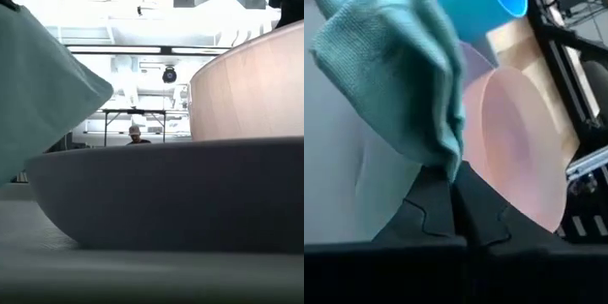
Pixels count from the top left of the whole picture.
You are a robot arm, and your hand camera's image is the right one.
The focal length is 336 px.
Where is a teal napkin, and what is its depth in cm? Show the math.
Pixel: (391, 67)
Edge pixels: (353, 106), (450, 22)
Size in pixels = sqrt((450 - 353)^2 + (106 - 22)^2) = 128 px
Real size: about 3.8 cm
Depth = focal length * real size / size in pixels = 336 * 3.8 / 128 = 10.0 cm
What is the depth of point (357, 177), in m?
0.278
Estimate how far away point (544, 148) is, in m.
0.392
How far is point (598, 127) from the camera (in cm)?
61.5
